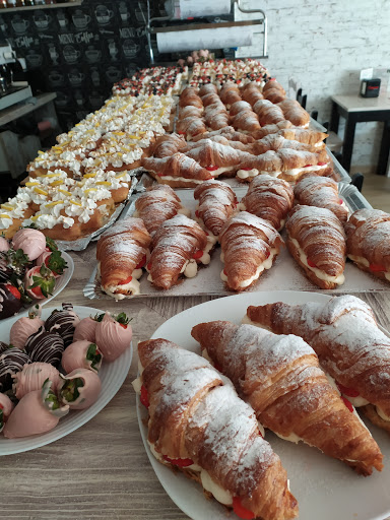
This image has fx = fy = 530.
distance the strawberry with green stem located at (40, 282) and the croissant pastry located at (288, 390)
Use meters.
0.269

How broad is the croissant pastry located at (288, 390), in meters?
0.061

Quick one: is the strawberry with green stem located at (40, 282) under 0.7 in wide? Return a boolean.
false

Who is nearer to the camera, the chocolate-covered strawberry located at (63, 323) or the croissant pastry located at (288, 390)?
croissant pastry

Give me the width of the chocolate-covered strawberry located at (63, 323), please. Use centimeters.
3.7

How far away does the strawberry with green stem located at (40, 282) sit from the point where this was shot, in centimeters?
52.0

